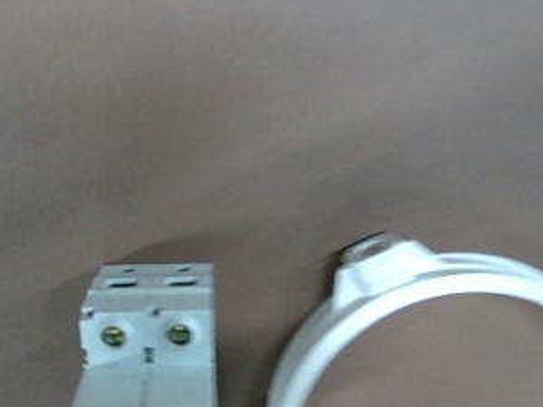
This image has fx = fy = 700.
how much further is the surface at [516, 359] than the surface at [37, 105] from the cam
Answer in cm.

Just about 3.7 cm.

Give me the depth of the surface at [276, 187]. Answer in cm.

It's roughly 22.3 cm from the lens.

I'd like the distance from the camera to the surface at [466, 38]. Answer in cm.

It's about 21.5 cm away.

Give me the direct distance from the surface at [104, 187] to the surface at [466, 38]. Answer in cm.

It comes to 12.0 cm.

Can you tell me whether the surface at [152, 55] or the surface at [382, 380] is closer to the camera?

The surface at [152, 55] is closer to the camera.

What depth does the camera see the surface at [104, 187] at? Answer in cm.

Maybe 21.8 cm.

